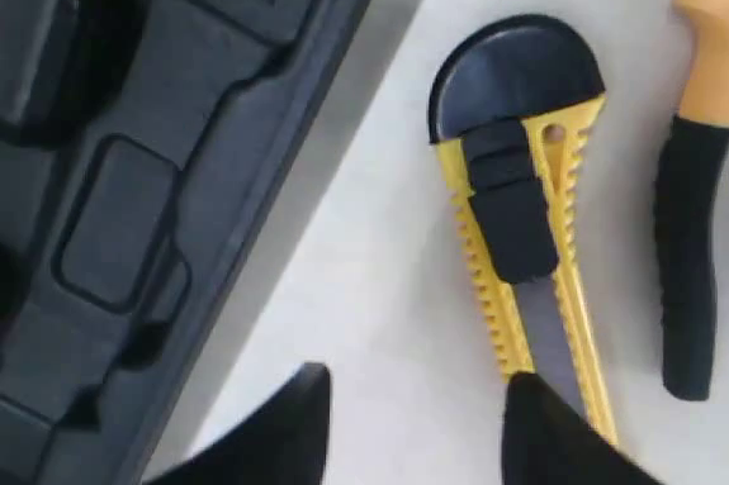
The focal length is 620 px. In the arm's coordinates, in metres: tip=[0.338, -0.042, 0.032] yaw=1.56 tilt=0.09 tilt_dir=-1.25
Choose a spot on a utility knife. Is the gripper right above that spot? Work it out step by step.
Utility knife: at (528, 232)
Where the gripper would land: (423, 325)
Error right in the picture ≈ 0.023 m
Error up in the picture ≈ 0.030 m
Picture right, in the arm's axes = (cos(yaw), sin(yaw)) = (cos(1.56), sin(1.56)) = (0.011, 1.000)
Picture up, in the arm's axes = (-sin(yaw), cos(yaw)) = (-1.000, 0.011)
Move = error right * picture right + error up * picture up = 0.023 * (0.011, 1.000) + 0.030 * (-1.000, 0.011) = (-0.030, 0.023) m
New position = tip + move = (0.338, -0.042) + (-0.030, 0.023) = (0.308, -0.019) m
Length of the move = sqrt((-0.030)^2 + 0.023^2) = 0.038 m
Lined up (within 0.02 m)? 0.038 >= 0.02, so no
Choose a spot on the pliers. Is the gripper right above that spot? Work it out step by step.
Pliers: at (691, 232)
Where the gripper would land: (423, 325)
Error right in the picture ≈ 0.057 m
Error up in the picture ≈ 0.033 m
Picture right, in the arm's axes = (cos(yaw), sin(yaw)) = (cos(1.56), sin(1.56)) = (0.011, 1.000)
Picture up, in the arm's axes = (-sin(yaw), cos(yaw)) = (-1.000, 0.011)
Move = error right * picture right + error up * picture up = 0.057 * (0.011, 1.000) + 0.033 * (-1.000, 0.011) = (-0.032, 0.057) m
New position = tip + move = (0.338, -0.042) + (-0.032, 0.057) = (0.306, 0.015) m
Length of the move = sqrt((-0.032)^2 + 0.057^2) = 0.065 m
Lined up (within 0.02 m)? 0.065 >= 0.02, so no
